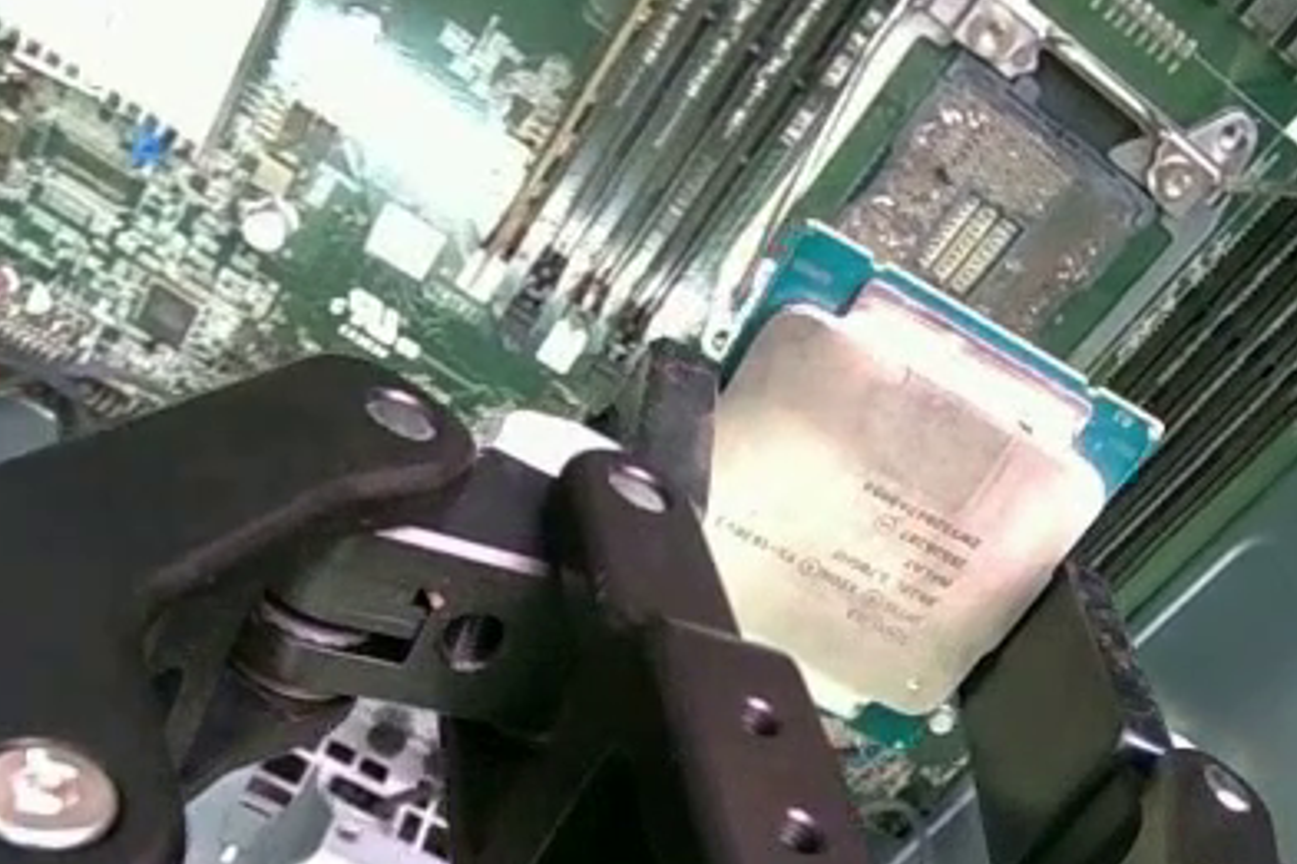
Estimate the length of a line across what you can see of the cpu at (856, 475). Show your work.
Real size ~ 4.4 cm
Endpoints: (718, 393), (1039, 585)
Size in pixels = sqrt((1039 - 718)**2 + (585 - 393)**2) = 374 px
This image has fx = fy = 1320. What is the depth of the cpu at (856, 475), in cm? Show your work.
Depth = focal length * real size / size in pixels = 1320 * 4.4 / 374 = 15.5 cm
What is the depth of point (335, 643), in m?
0.10
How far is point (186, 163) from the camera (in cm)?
26.7
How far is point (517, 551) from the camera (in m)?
0.11
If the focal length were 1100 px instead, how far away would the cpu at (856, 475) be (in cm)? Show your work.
Depth = focal length * real size / size in pixels = 1100 * 4.4 / 374 = 12.9 cm
